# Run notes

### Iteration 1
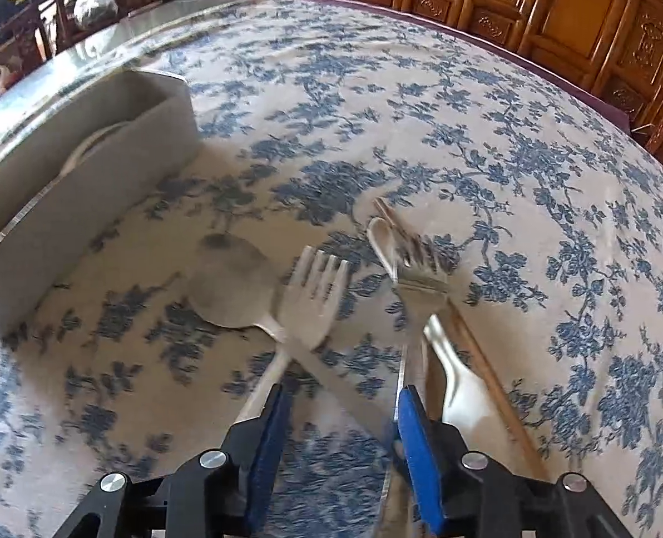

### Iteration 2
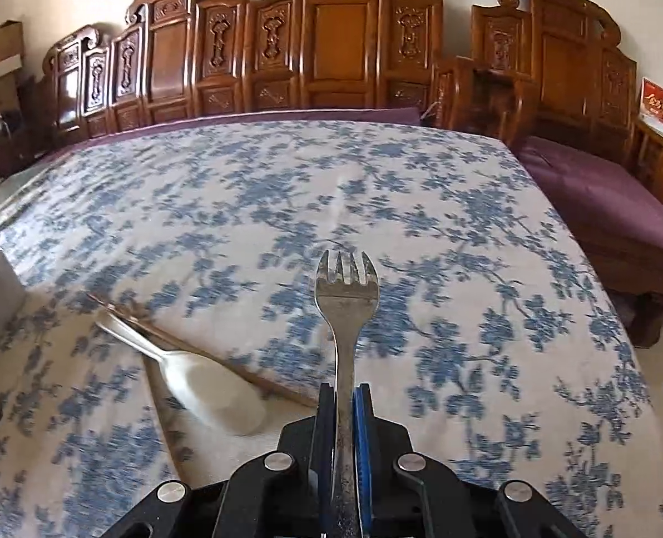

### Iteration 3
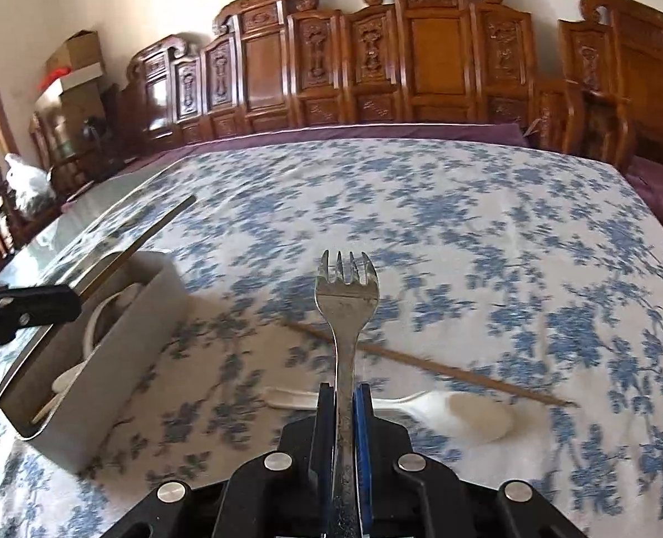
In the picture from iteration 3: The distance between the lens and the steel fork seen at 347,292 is 0.147 metres.
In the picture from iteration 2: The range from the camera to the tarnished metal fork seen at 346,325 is 0.136 metres.
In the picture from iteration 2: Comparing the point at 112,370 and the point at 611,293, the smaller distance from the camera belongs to the point at 112,370.
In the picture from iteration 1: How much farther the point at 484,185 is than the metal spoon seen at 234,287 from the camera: 0.055 metres.
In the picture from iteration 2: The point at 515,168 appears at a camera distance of 0.422 metres.
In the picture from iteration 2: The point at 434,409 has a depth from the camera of 0.157 metres.
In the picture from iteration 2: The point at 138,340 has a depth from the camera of 0.192 metres.
